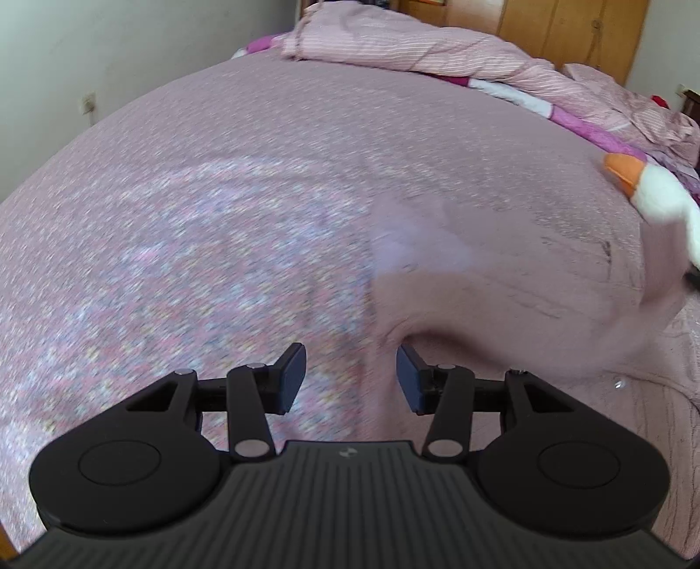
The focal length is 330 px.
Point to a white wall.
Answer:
(88, 53)

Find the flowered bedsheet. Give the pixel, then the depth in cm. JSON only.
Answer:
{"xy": [197, 241], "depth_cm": 28.4}

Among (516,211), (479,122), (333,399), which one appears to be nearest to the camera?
(333,399)

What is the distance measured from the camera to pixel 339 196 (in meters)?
0.35

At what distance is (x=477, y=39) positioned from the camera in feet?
2.73

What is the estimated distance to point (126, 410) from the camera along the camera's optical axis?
0.06 m

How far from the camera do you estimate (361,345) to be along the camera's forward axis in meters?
0.24

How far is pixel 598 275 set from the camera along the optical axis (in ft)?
1.09

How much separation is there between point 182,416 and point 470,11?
2.81 m

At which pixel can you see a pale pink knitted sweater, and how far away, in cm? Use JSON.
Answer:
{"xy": [503, 307], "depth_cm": 27.4}

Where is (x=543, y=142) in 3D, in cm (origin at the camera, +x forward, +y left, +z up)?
(63.2, -46.1, 31.6)

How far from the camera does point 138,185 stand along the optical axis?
33.0 cm

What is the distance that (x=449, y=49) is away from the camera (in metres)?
0.83

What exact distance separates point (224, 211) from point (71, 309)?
18.6 centimetres

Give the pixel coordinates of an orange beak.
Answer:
(625, 170)

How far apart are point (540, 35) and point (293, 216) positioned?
2637 mm

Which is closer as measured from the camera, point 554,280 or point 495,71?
point 554,280

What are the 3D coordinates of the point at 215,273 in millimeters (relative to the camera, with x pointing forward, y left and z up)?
(261, 113, 2)

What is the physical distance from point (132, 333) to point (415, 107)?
63.8 centimetres

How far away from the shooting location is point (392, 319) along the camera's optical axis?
0.25 m

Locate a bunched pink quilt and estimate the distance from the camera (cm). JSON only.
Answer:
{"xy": [438, 48], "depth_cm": 82.3}

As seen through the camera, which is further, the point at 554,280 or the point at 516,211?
the point at 516,211
